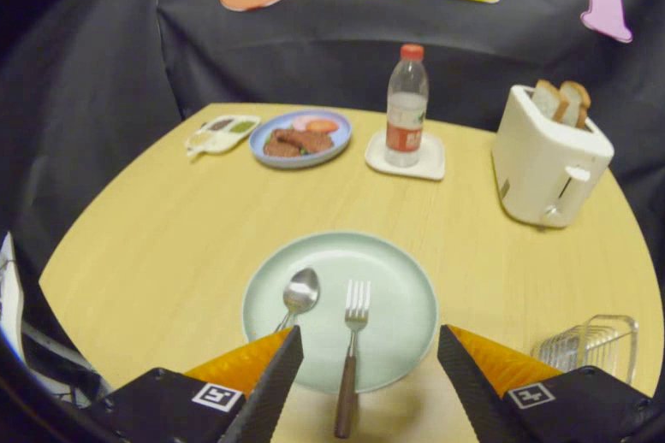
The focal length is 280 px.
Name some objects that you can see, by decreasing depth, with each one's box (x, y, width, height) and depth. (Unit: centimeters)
blue plate: [249, 109, 104, 59], 51.3 cm
brown meat piece: [280, 130, 53, 24], 47.8 cm
brown meat piece: [264, 138, 37, 19], 47.2 cm
plastic bottle: [385, 44, 44, 124], 34.8 cm
bread slice: [531, 80, 33, 41], 32.5 cm
bread slice: [559, 80, 32, 49], 30.0 cm
white toaster: [492, 85, 122, 142], 30.0 cm
fork with brown handle: [335, 280, 36, 159], 28.6 cm
metal spoon: [275, 267, 45, 65], 28.0 cm
light green plate: [242, 232, 197, 162], 25.7 cm

